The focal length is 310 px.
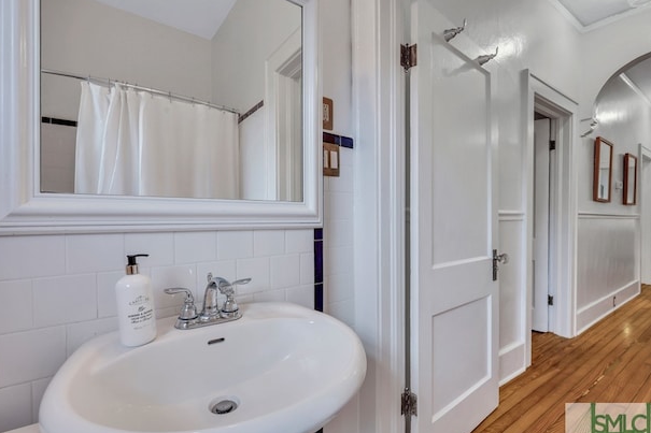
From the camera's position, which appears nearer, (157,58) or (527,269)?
(157,58)

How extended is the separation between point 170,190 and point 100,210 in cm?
17

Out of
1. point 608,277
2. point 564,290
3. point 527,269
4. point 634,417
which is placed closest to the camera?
point 634,417

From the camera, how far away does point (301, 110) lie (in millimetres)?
1075

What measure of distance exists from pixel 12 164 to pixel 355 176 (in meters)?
0.92

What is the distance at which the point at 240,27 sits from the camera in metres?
1.02

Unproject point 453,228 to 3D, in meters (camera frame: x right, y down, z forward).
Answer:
(0.55, 0.05, 1.33)

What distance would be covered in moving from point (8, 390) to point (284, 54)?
1.13 m

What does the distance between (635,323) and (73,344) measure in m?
4.21

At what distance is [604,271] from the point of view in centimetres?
309

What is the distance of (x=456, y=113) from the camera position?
136cm

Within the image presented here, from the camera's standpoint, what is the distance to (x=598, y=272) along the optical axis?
9.79 ft

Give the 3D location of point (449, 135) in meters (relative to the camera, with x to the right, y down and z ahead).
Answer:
(0.52, -0.34, 1.32)

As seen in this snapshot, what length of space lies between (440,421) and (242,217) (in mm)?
1189

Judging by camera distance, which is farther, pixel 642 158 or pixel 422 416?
pixel 642 158

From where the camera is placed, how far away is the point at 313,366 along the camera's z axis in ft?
2.55

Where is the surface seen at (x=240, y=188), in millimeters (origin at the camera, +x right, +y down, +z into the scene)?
(-256, -84, 945)

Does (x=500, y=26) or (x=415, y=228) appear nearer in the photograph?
(x=415, y=228)

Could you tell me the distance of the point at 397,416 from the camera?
1.18m

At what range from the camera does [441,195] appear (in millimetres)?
1273

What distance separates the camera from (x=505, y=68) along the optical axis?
189cm

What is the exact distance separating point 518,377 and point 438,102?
6.09 ft

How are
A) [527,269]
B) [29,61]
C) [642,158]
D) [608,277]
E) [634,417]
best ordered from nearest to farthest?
[29,61]
[634,417]
[527,269]
[608,277]
[642,158]
